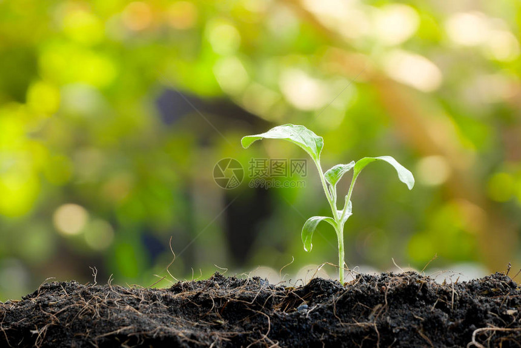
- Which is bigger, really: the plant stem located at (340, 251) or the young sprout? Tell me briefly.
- The young sprout, by longest dimension.
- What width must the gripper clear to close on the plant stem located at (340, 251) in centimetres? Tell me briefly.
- About 0.3 cm, judging by the image.
